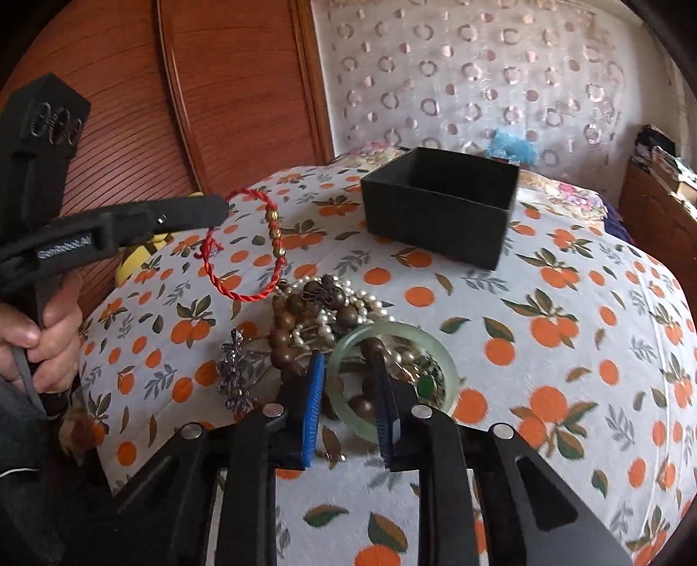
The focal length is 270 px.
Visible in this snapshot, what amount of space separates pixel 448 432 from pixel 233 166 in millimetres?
1079

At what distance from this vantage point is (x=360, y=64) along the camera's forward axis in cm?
153.2

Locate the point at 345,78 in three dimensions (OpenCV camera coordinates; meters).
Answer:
(-0.015, -1.760, 1.669)

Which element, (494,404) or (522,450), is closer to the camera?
(522,450)

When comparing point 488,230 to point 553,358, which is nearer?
point 553,358

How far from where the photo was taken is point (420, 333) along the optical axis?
15.0 cm

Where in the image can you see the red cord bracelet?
[248, 244]

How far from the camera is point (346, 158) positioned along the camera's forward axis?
1277mm

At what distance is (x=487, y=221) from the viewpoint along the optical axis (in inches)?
6.68

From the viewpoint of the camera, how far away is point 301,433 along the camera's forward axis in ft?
0.23

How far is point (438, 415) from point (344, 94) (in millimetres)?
2404

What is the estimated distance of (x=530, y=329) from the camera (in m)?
0.15

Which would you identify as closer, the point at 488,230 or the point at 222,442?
the point at 222,442

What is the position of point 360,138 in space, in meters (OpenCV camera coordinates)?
(0.110, -1.324, 2.020)

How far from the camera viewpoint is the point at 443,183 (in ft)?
0.93

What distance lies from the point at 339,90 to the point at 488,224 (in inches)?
90.58

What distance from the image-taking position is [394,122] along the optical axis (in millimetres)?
1796

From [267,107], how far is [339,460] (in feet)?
4.01
